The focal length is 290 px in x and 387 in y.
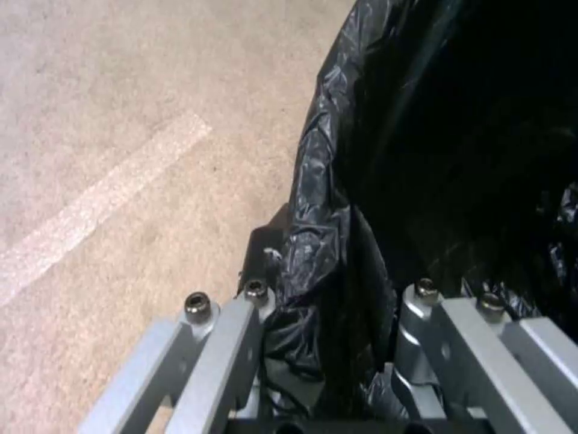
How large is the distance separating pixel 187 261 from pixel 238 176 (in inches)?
2.85

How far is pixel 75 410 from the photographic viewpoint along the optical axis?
21.9 cm

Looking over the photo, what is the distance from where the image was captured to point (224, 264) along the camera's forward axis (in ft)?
0.83

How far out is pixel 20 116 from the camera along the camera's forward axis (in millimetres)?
282

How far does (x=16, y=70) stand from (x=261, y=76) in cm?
24.2

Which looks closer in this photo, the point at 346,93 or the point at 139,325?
the point at 346,93

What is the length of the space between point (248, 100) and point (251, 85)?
15mm

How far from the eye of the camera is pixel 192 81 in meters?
0.30

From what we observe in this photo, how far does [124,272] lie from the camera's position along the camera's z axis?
0.811 feet

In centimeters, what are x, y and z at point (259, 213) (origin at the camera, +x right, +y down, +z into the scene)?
(-2.7, -0.4, 26.6)

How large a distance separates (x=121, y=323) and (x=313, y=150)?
20.5cm

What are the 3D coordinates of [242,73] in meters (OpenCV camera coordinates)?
(-0.049, -0.113, 0.307)

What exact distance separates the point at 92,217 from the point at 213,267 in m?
0.11

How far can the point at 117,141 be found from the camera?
27.9 cm

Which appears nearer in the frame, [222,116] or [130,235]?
[130,235]

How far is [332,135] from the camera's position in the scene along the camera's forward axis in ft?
0.38

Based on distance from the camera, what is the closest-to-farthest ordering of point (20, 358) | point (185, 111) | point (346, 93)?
point (346, 93), point (20, 358), point (185, 111)

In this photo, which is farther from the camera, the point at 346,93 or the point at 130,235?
the point at 130,235

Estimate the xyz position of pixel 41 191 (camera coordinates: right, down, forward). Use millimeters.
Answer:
(-221, -19, 263)

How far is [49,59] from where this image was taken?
0.30m

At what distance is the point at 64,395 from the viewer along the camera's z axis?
0.727 ft

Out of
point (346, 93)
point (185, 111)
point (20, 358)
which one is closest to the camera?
point (346, 93)

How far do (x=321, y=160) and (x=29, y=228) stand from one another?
0.28 meters
